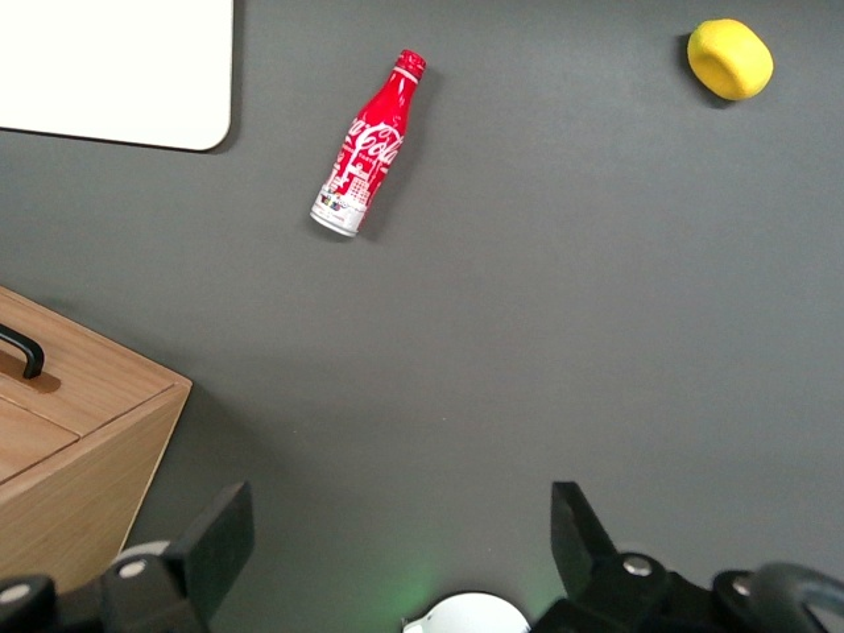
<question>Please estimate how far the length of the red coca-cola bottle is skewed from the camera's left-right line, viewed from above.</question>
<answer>About 62 deg</answer>
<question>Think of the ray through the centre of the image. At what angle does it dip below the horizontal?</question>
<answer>About 78 deg</answer>
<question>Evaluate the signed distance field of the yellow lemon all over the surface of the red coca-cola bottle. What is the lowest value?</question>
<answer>About 0.251 m</answer>
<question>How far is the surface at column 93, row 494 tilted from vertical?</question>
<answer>About 2 deg</answer>
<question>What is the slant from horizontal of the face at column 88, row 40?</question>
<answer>About 0 deg</answer>
